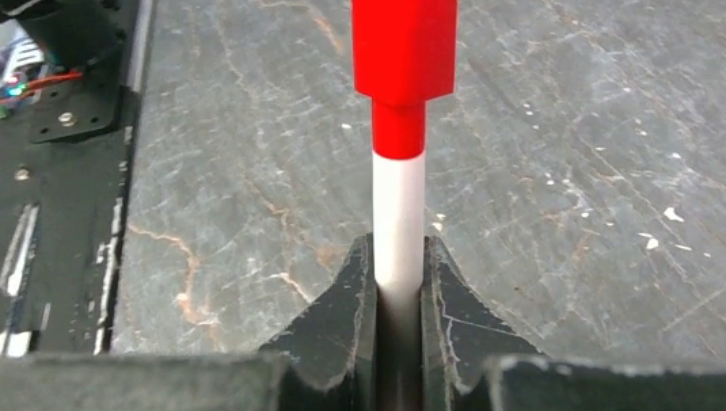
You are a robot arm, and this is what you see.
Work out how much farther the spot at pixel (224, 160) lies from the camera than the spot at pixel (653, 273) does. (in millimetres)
108
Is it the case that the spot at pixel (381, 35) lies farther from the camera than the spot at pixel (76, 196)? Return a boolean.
false
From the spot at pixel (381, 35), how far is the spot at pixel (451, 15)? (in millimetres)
11
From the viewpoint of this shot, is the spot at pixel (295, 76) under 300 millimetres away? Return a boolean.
false
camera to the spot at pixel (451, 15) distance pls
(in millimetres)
87
